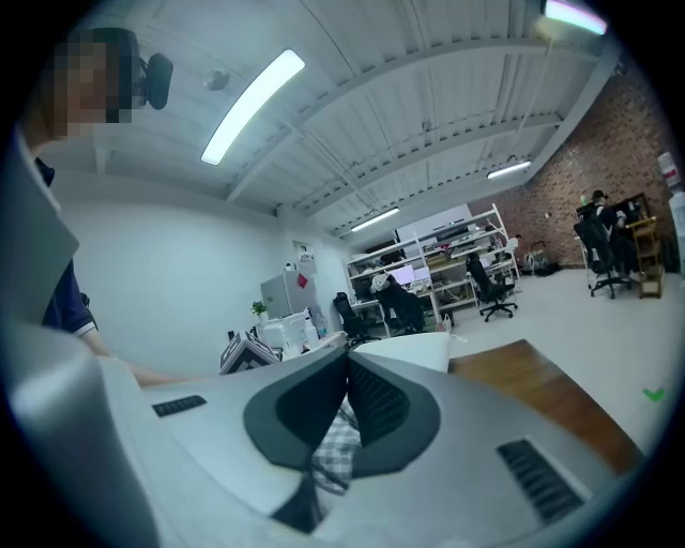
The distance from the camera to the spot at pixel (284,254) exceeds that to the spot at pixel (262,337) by 126cm.
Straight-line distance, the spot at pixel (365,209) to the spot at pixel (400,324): 270cm.
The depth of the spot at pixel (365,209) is 365cm.
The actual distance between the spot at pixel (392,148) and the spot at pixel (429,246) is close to 219cm.
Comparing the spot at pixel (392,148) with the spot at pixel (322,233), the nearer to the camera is the spot at pixel (392,148).
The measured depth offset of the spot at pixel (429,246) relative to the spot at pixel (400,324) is 108cm.
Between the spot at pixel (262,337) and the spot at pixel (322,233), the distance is 303cm.
